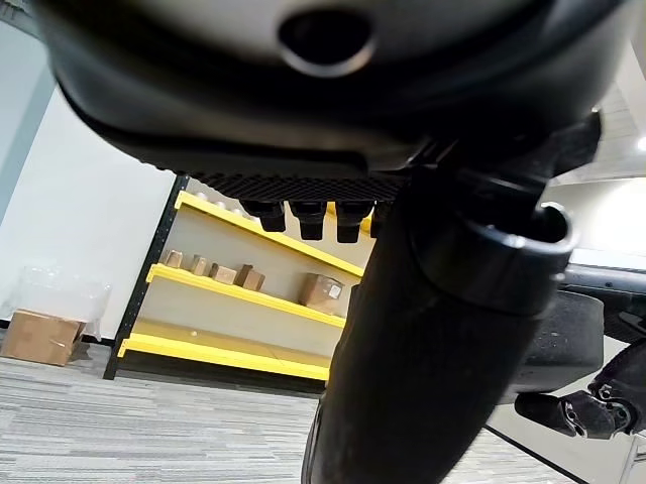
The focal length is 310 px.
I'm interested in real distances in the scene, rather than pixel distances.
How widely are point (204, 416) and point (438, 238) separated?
1439 millimetres

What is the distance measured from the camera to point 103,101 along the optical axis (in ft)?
0.17

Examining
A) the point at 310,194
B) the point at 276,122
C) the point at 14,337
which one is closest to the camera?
the point at 276,122

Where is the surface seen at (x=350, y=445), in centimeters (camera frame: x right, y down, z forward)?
(0.4, 4.4, 7.4)

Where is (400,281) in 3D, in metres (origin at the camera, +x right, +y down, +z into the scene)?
(0.014, 0.004, 0.065)

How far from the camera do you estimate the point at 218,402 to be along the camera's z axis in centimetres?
138.0

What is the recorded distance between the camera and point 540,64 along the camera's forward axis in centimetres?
4.2

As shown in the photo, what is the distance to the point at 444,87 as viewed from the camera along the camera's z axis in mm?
47

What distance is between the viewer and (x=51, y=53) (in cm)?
4.8

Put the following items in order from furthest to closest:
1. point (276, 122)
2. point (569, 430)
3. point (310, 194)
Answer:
point (569, 430), point (310, 194), point (276, 122)

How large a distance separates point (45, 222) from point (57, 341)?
0.56 metres

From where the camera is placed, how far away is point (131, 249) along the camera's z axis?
1545 millimetres

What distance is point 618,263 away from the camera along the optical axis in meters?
0.22

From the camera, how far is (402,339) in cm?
6.5

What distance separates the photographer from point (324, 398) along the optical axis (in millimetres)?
87

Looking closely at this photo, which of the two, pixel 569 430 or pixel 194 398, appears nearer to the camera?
pixel 569 430

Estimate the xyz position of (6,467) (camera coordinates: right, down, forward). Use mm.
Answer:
(-796, 497, 718)

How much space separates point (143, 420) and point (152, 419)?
32 millimetres

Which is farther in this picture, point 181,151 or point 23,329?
point 23,329

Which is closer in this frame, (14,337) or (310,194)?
(310,194)

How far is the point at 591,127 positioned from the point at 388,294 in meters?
0.05

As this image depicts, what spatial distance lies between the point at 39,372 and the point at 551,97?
1.60 m
